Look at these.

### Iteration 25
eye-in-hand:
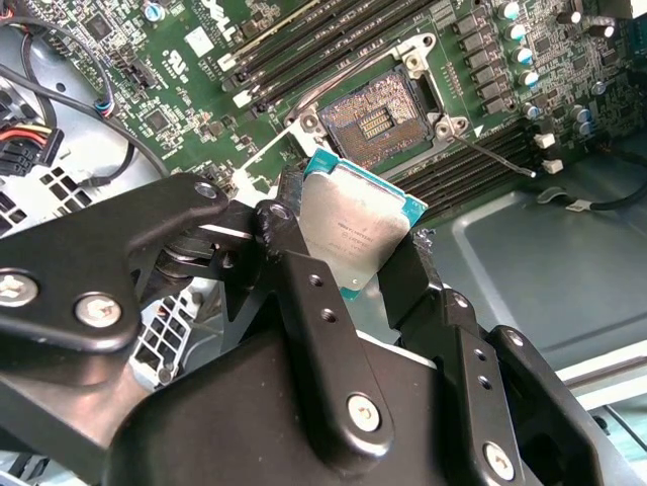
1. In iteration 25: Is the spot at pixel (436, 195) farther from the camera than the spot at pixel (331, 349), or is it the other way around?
the spot at pixel (436, 195)

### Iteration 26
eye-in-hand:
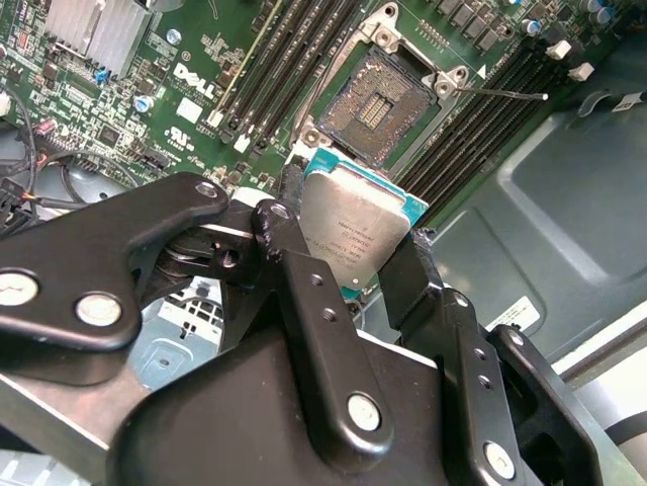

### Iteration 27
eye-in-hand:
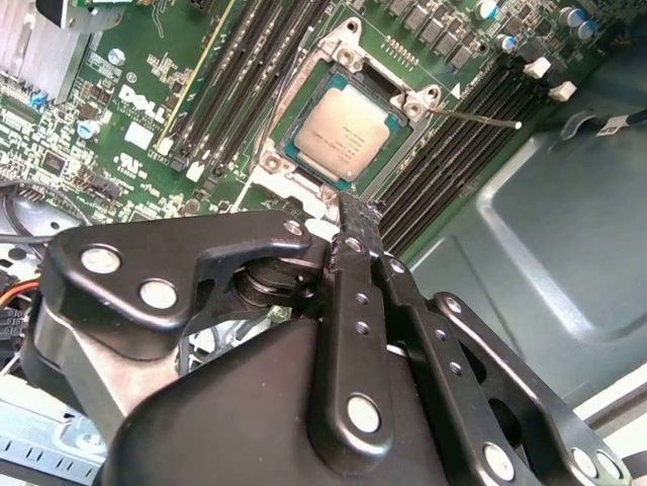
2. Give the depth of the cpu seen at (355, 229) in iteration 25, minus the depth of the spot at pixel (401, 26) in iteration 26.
-7.6 centimetres
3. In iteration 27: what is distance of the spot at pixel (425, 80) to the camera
21.5 centimetres
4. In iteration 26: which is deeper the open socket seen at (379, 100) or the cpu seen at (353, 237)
the open socket
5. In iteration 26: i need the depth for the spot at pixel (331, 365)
6.7 centimetres
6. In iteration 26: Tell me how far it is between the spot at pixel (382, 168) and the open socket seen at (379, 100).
4.5 centimetres
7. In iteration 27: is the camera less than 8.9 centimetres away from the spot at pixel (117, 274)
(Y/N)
Y
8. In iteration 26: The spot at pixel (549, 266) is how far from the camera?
19.4 centimetres
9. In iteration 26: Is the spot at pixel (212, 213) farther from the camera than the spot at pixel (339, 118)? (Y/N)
N
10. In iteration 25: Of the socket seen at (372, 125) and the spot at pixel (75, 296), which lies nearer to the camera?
the spot at pixel (75, 296)
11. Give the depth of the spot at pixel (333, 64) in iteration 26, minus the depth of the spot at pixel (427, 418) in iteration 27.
15.6 centimetres
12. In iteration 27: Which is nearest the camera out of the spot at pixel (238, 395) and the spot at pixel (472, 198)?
the spot at pixel (238, 395)
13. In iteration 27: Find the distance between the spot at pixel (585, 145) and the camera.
19.9 centimetres
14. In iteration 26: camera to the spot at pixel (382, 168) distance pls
27.0 centimetres
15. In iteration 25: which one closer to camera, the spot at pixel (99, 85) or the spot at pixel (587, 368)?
the spot at pixel (587, 368)
